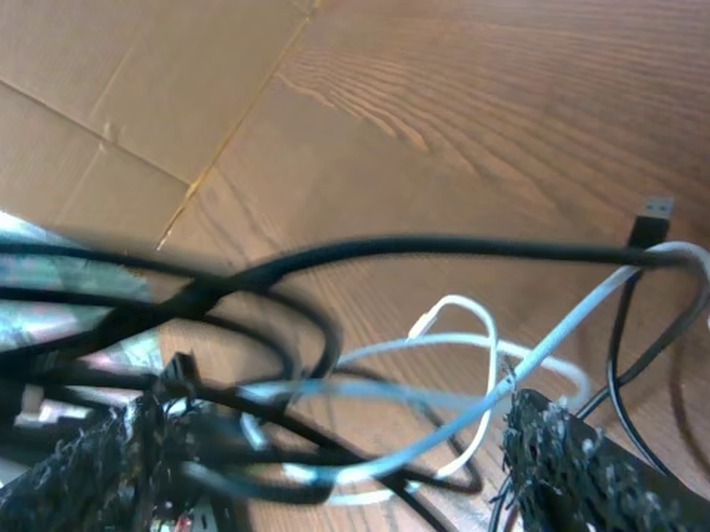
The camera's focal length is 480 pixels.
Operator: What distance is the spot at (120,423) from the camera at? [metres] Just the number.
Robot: 0.082
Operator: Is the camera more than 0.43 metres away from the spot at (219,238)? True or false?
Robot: true
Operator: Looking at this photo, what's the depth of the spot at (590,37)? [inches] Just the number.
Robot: 15.3
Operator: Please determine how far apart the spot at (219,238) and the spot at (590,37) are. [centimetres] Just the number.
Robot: 54.7
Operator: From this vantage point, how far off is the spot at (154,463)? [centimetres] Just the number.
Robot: 9.0
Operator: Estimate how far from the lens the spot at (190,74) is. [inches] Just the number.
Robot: 32.0
